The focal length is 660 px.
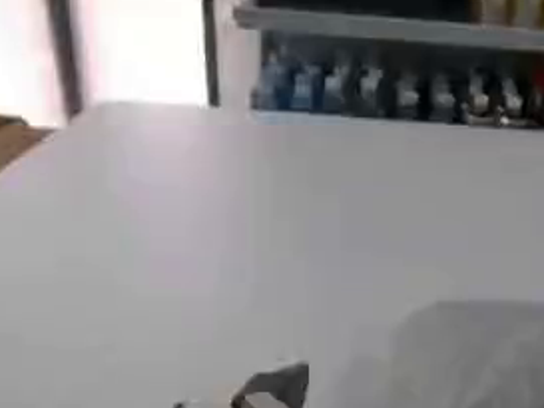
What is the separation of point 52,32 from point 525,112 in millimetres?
1422

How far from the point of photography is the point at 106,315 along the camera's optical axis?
325mm

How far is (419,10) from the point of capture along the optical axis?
4.047ft

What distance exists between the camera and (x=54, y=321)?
322 mm

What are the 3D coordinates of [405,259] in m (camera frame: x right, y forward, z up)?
(0.074, 0.358, -0.031)

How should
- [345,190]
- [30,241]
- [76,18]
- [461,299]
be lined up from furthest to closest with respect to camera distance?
[76,18]
[345,190]
[30,241]
[461,299]

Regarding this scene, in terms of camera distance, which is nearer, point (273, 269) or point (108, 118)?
point (273, 269)

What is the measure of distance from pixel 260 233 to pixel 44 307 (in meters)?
0.117

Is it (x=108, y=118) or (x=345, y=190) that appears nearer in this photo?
(x=345, y=190)

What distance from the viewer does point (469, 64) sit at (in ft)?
4.786

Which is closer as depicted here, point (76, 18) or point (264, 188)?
point (264, 188)

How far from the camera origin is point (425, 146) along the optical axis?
506 millimetres

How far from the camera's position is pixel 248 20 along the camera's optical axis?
1.299m

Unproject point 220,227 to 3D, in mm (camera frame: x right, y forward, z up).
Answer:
(-28, 397, -14)

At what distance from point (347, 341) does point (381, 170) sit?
193 mm

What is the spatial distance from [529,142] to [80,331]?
0.366 meters

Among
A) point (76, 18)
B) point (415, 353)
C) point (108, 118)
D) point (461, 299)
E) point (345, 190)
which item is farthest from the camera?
point (76, 18)

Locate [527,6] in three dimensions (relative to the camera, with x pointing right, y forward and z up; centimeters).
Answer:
(48.0, 118.4, 37.6)

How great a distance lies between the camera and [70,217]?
411 millimetres

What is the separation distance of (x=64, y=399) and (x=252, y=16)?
3.629 feet

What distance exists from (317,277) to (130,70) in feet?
6.181

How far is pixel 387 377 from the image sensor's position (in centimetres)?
27.5

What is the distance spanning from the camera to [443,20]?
1.203 meters
